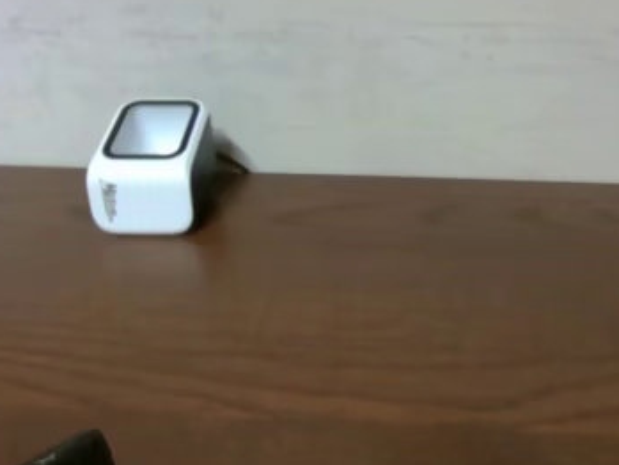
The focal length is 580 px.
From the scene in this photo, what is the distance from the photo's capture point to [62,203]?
0.591 meters

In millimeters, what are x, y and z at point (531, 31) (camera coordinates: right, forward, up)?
(203, 511, 184)

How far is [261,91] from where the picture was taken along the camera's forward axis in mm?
593

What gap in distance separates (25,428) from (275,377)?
136 mm

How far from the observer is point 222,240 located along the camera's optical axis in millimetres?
505

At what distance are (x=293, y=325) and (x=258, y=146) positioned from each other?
279 mm

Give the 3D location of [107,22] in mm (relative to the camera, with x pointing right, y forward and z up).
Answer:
(-189, 594, 200)

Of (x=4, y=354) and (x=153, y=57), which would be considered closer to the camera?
(x=4, y=354)

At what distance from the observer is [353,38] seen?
21.66 inches

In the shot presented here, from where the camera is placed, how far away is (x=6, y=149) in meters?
0.686

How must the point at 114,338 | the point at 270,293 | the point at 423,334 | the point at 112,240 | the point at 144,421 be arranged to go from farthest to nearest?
the point at 112,240, the point at 270,293, the point at 114,338, the point at 423,334, the point at 144,421

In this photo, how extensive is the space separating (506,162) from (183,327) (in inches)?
14.09

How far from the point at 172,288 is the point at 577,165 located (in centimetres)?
40.3

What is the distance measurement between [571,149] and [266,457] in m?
0.430

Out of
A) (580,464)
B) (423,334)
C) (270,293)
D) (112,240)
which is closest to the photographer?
(580,464)

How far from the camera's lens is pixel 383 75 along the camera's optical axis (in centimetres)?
55.9

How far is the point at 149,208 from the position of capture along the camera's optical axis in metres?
0.506

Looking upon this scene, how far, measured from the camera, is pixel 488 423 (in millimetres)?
298

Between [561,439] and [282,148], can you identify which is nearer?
[561,439]

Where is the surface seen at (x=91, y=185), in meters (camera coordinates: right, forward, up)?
(-0.176, 0.508, 0.038)

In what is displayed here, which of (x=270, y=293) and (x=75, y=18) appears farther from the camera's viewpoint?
(x=75, y=18)

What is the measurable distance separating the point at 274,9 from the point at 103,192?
0.226 metres

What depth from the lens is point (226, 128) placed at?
619mm
